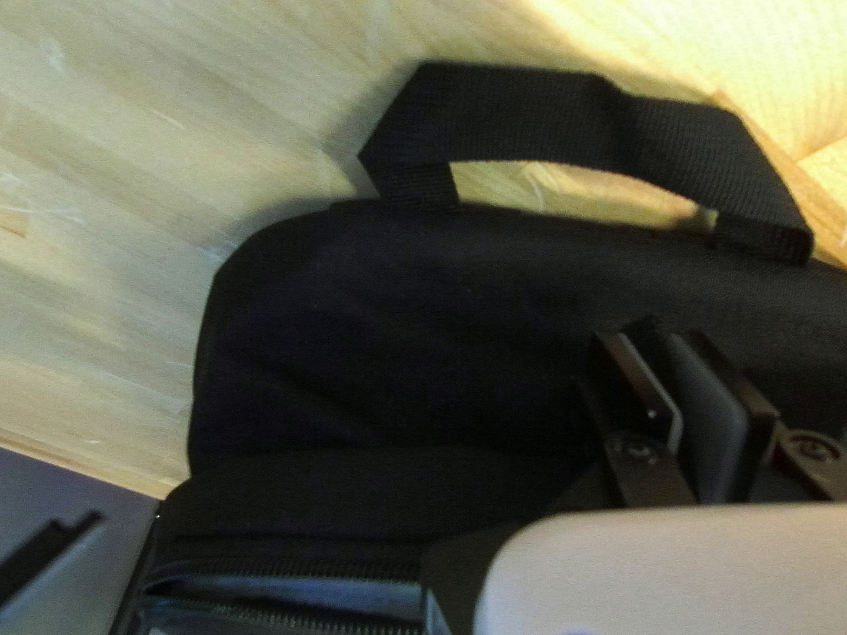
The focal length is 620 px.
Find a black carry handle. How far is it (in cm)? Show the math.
Location: (471, 113)
Edge pixels: (378, 124), (782, 182)
Apparent span = √((782 − 378)² + (182 − 124)²) = 408 px
Actual span ≈ 10.4 cm
Depth = focal length × actual span ÷ apparent span = 620 × 10.4 ÷ 408 = 15.8 cm
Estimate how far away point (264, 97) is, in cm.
17.8
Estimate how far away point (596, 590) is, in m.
0.070
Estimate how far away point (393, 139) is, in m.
0.167
